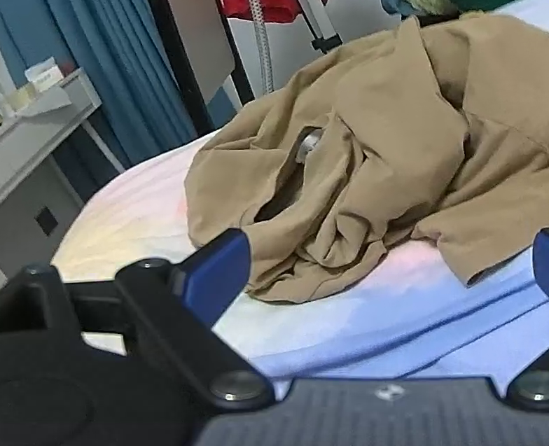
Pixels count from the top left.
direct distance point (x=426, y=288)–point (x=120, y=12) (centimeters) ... 175.6
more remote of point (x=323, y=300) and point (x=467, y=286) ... point (x=323, y=300)
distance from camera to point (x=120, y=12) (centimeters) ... 175.1
